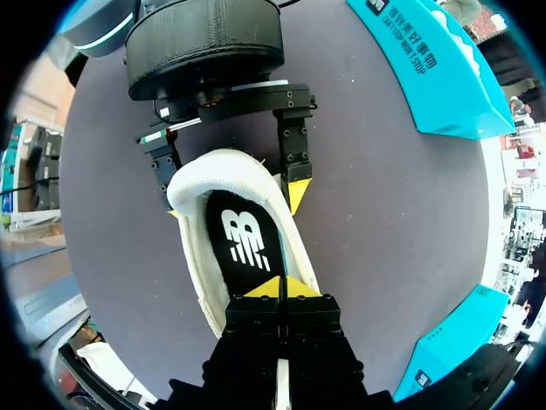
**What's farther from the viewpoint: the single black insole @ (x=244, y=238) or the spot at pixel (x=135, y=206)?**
The spot at pixel (x=135, y=206).

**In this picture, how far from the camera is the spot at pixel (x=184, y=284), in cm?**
18.6 cm.

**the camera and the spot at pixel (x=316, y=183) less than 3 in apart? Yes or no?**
No.

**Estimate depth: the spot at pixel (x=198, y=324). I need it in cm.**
18.8 cm.

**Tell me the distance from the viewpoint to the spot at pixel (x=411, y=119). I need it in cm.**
19.9 cm.

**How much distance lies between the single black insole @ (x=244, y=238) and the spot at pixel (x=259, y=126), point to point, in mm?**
119 mm.

